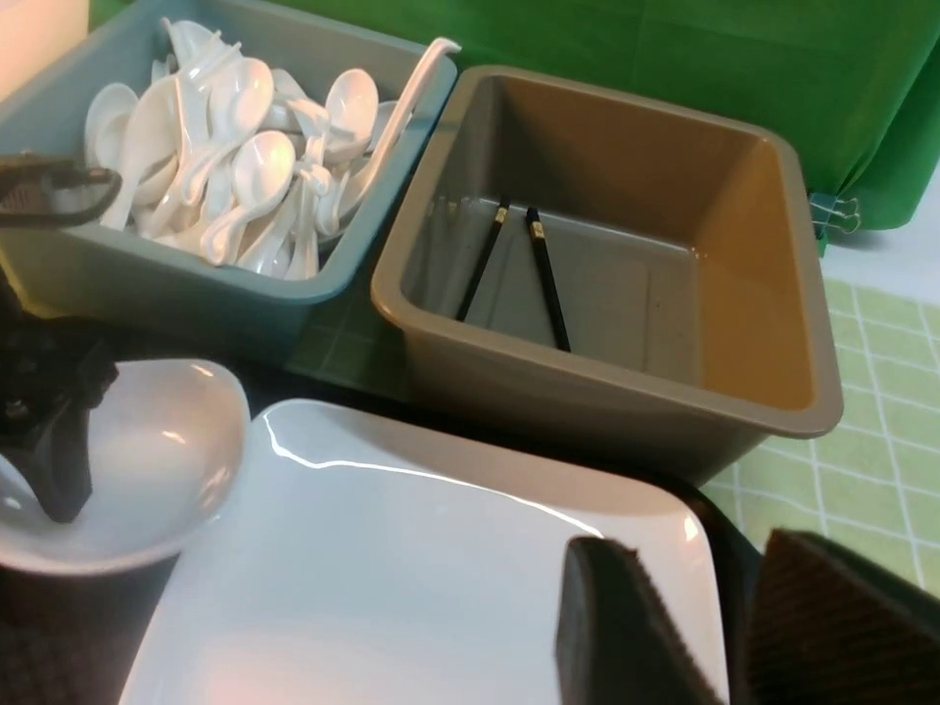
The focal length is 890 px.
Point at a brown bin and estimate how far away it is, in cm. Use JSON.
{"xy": [765, 236], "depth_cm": 55.8}
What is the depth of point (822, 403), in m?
0.416
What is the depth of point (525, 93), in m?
0.611
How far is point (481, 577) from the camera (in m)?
0.428
